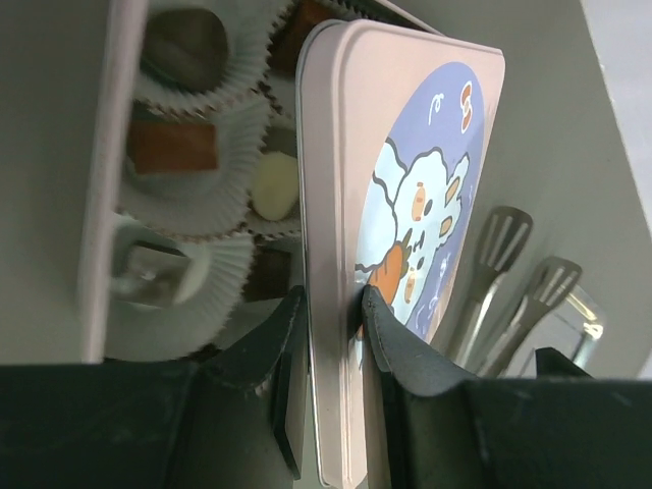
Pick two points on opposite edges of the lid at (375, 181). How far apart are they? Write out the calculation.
Physical size ~ 15.2 cm
Edges: (317, 440), (410, 30)
Size in pixels = sqrt((410 - 317)**2 + (440 - 30)**2) = 420 px
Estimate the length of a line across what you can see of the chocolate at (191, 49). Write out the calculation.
Physical size ~ 3.5 cm
Edges: (143, 49), (228, 49)
Size in pixels = 228 - 143 = 85 px
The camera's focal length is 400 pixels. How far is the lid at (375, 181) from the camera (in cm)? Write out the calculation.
Distance from the camera = focal length * physical size / size in pixels = 400 * 15.2 / 420 = 14.5 cm
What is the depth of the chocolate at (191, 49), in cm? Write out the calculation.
Distance from the camera = focal length * physical size / size in pixels = 400 * 3.5 / 85 = 16.5 cm
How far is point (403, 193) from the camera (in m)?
0.154
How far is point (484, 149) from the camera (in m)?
0.232
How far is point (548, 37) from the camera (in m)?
0.323
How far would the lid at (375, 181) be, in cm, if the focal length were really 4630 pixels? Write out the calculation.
Distance from the camera = focal length * physical size / size in pixels = 4630 * 15.2 / 420 = 167.6 cm
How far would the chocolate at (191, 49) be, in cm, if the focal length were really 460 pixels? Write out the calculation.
Distance from the camera = focal length * physical size / size in pixels = 460 * 3.5 / 85 = 18.9 cm
